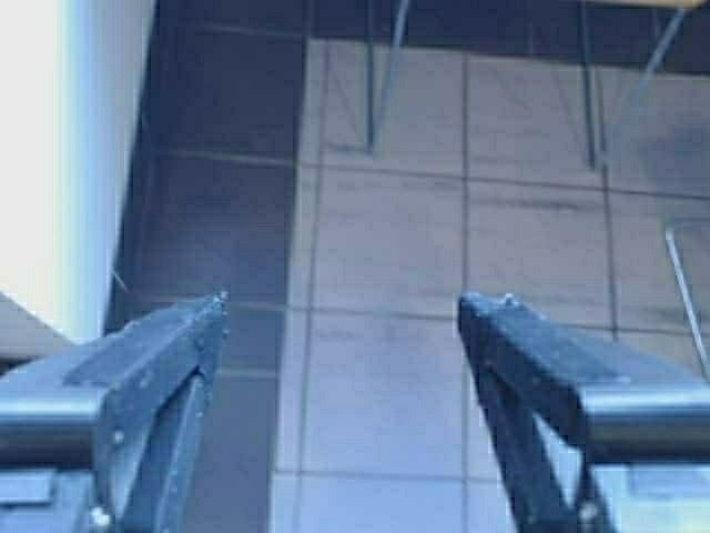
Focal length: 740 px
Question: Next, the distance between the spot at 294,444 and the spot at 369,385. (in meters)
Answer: 0.16m

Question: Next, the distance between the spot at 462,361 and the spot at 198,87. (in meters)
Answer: 0.69m

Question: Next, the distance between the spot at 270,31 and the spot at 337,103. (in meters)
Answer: 0.19m

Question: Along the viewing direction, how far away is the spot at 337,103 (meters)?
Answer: 1.38m

